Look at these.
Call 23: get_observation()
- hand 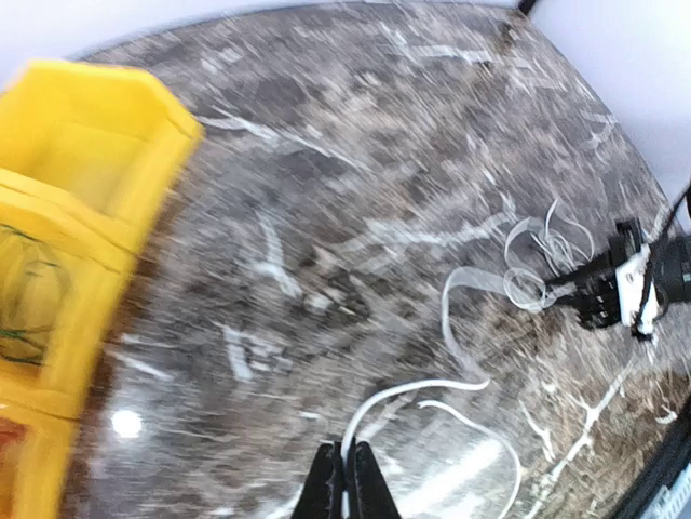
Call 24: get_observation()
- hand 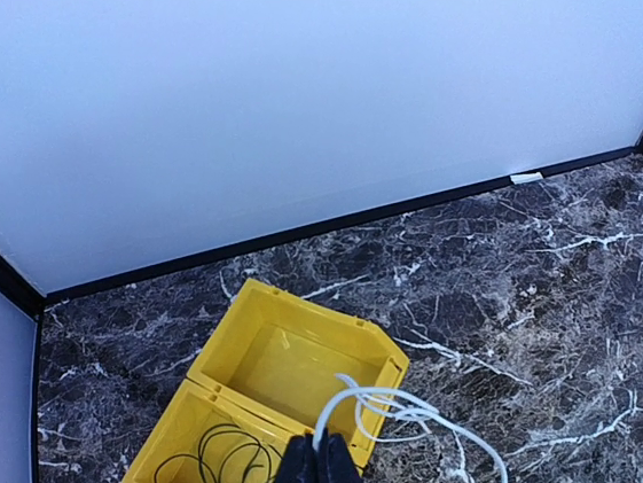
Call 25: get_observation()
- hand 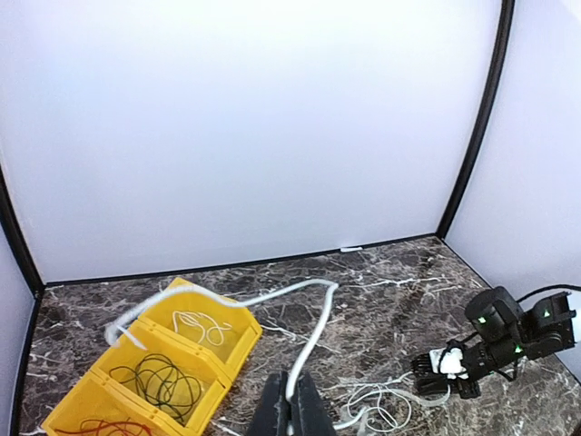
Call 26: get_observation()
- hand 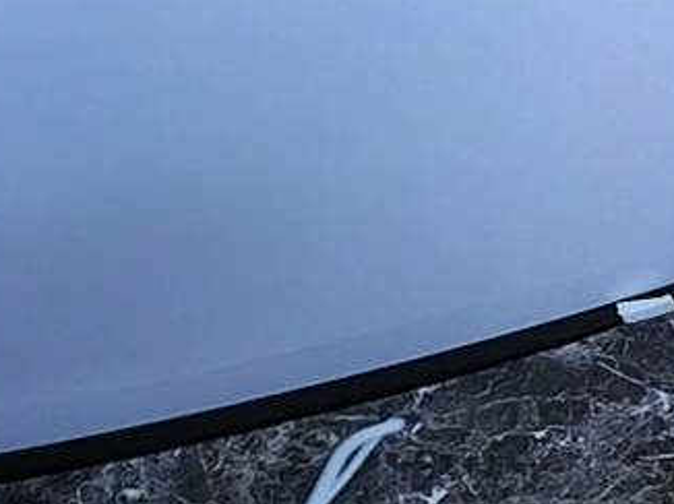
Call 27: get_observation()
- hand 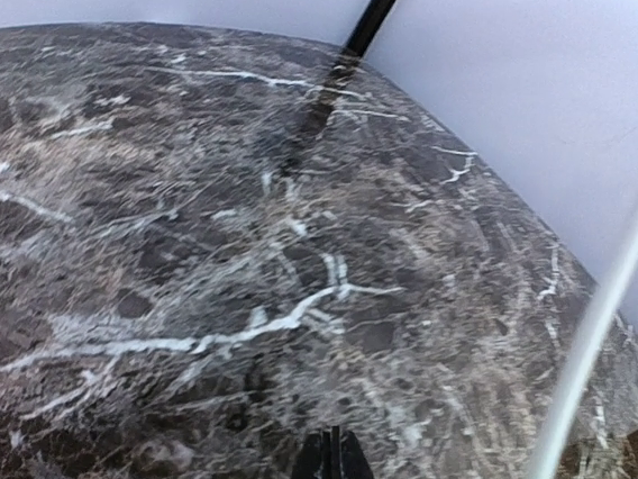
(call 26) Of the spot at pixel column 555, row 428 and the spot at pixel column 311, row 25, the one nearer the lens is the spot at pixel column 311, row 25.
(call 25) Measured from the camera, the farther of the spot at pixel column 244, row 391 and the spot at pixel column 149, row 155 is the spot at pixel column 149, row 155.
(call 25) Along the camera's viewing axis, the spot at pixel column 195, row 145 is 0.56 m out.
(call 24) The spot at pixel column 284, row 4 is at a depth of 0.31 m.
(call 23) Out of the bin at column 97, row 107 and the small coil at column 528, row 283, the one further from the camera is the small coil.
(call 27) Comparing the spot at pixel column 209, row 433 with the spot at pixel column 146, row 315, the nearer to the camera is the spot at pixel column 209, row 433.
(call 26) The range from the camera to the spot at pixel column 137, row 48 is 0.31 m.
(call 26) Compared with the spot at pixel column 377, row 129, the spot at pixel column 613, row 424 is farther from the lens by 0.11 m.
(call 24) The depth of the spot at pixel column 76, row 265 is 0.48 m.
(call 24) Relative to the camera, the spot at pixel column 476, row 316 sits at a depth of 0.44 m.
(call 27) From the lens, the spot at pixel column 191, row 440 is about 0.13 m away.
